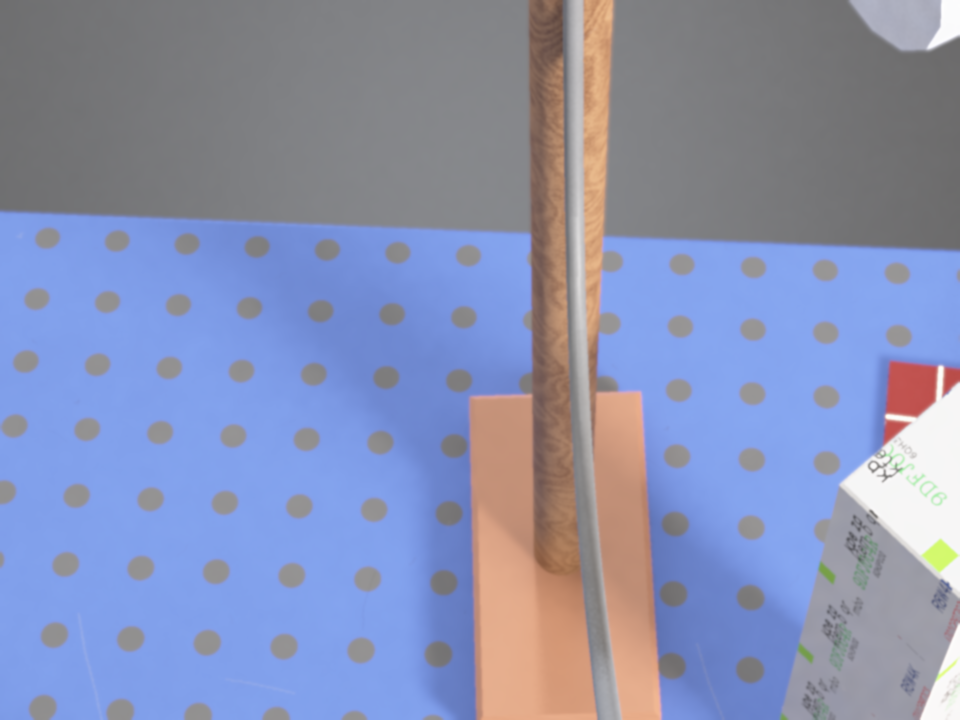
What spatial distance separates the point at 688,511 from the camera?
2.504 feet

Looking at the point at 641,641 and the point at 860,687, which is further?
the point at 641,641

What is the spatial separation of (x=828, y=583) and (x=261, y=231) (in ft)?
0.984

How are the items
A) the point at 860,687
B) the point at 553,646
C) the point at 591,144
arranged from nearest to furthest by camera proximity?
1. the point at 591,144
2. the point at 860,687
3. the point at 553,646

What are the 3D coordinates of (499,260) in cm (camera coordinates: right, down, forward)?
(0.7, -3.4, 81.0)

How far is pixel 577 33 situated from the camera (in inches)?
19.07

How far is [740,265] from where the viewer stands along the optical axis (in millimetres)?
807

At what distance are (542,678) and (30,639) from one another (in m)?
0.164

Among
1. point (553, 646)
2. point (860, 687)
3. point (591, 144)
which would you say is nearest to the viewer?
point (591, 144)

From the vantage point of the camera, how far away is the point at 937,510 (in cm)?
53.9

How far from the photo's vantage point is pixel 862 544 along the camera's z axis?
55.4 cm

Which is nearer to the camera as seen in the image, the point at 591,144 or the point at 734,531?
the point at 591,144

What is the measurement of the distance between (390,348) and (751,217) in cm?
114.4

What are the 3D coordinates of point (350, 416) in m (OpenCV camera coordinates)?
(-0.043, 0.019, 0.783)

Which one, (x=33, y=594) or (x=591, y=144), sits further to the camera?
(x=33, y=594)

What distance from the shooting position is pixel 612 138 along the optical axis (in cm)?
194.6

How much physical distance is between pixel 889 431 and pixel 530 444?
0.118m

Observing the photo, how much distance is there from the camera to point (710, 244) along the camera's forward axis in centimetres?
81.1

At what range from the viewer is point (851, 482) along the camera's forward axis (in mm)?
543

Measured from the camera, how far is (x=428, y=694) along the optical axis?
0.735 metres

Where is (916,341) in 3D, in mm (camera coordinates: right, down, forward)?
(146, -6, 791)

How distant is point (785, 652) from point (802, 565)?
0.030 m

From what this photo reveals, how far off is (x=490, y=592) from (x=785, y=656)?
0.094m
